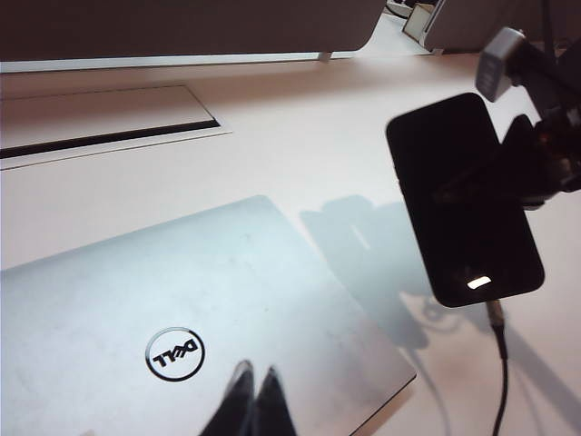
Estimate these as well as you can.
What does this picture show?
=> A closed silver laptop lies on a white desk, with a dark phone-like device held up on the right and a cable below it.
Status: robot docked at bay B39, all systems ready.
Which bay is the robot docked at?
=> Bay B39
Is point <407, 203> out past 6.7 inches from the camera? Answer in JSON.
=> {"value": true}
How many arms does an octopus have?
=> Eight
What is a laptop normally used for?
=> It is used for computing tasks such as writing, browsing the web and running programs.
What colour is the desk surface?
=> White
